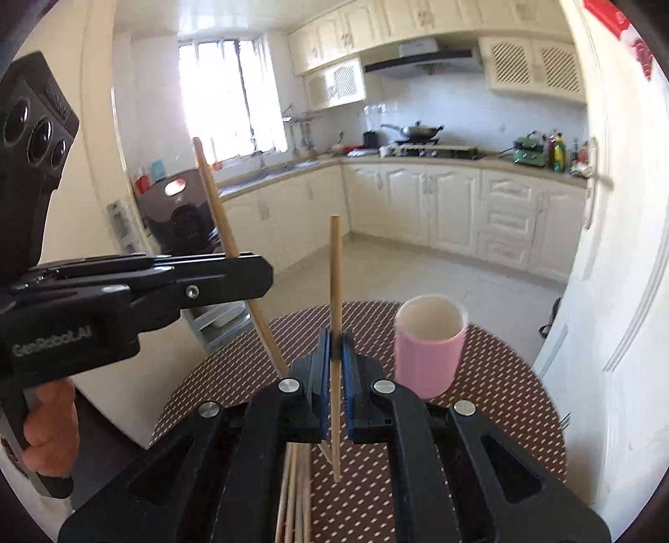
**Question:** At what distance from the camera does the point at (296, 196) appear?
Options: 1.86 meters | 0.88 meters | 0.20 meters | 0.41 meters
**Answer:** 1.86 meters

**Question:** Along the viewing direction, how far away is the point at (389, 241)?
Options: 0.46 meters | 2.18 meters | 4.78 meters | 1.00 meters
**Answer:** 2.18 meters

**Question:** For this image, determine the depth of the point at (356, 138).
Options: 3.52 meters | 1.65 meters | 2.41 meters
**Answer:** 2.41 meters

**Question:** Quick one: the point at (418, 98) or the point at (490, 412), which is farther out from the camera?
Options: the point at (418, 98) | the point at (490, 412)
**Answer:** the point at (418, 98)

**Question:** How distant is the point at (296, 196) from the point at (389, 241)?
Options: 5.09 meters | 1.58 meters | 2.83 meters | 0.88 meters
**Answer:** 0.88 meters

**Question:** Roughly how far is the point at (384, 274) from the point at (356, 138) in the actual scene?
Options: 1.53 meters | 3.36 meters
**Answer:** 1.53 meters

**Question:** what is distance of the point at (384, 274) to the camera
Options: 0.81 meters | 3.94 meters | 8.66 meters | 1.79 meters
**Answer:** 1.79 meters

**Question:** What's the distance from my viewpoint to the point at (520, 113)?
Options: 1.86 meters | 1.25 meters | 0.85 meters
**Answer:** 1.25 meters

